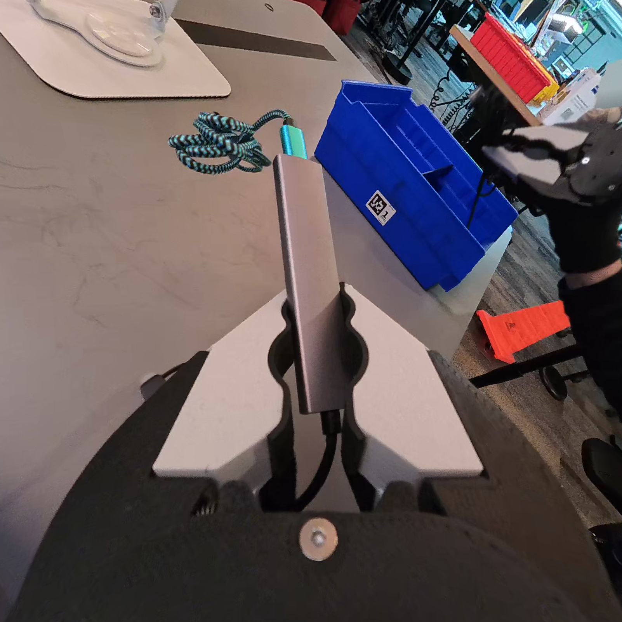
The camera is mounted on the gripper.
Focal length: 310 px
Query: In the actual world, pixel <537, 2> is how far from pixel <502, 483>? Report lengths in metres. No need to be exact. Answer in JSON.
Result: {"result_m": 7.44}
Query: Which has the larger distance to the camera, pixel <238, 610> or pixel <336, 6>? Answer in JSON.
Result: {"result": "pixel <336, 6>"}
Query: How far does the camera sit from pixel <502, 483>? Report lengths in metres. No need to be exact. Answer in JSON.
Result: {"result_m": 0.06}
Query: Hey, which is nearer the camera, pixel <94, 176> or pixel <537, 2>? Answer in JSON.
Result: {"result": "pixel <94, 176>"}
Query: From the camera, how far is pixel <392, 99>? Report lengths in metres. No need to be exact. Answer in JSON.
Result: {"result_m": 0.51}
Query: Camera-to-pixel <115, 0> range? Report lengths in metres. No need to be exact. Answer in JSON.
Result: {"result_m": 0.41}
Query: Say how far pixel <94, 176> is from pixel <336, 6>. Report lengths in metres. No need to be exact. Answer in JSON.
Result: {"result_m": 3.68}
